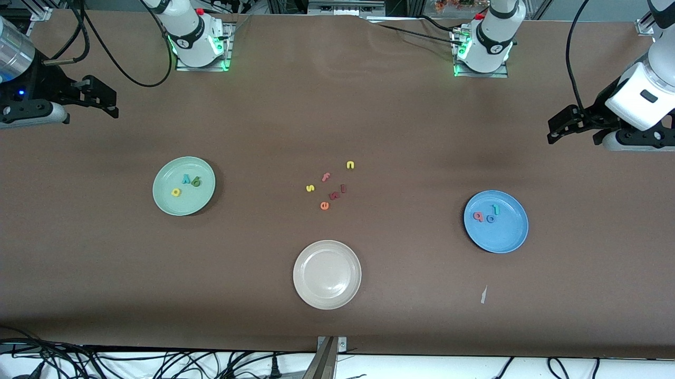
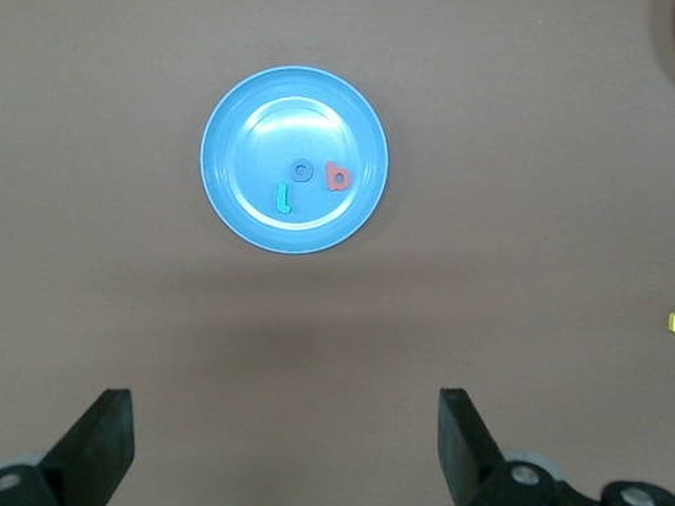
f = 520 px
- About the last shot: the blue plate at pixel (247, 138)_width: 0.200 metres
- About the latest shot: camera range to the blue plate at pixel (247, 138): 0.565 metres
